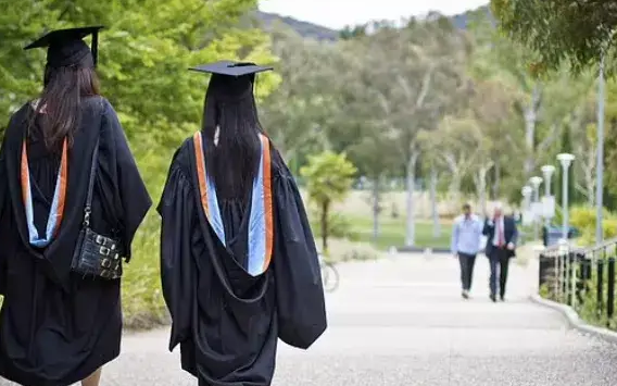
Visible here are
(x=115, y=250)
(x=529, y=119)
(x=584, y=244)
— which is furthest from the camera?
(x=529, y=119)

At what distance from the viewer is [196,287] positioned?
6421 mm

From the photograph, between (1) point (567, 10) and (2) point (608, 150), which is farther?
(2) point (608, 150)

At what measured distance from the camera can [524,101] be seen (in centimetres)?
7390

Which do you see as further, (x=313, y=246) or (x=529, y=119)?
(x=529, y=119)

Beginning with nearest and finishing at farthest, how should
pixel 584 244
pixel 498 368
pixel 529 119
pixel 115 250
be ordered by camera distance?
1. pixel 115 250
2. pixel 498 368
3. pixel 584 244
4. pixel 529 119

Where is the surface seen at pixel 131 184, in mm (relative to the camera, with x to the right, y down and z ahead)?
(-781, -38, 6401)

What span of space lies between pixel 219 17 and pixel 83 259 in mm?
13696

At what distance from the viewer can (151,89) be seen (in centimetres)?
1674

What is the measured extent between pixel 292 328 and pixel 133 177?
98 cm

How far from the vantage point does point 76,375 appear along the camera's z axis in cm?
630

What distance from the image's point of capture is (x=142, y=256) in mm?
15385

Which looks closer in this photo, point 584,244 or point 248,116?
point 248,116

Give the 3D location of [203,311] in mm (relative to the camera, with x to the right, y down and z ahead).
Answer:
(-466, 527, 6437)

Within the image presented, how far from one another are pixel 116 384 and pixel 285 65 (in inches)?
2492

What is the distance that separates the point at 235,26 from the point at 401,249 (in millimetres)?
53865

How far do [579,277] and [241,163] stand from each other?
559 inches

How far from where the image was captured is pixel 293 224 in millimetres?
6538

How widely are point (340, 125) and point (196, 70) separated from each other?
70396 mm

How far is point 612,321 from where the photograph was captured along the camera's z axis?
15.3 m

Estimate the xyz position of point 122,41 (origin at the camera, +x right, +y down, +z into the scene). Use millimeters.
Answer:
(-1911, -1549, 14852)

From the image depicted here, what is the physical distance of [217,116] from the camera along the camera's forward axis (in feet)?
21.5

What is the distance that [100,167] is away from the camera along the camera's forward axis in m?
6.43
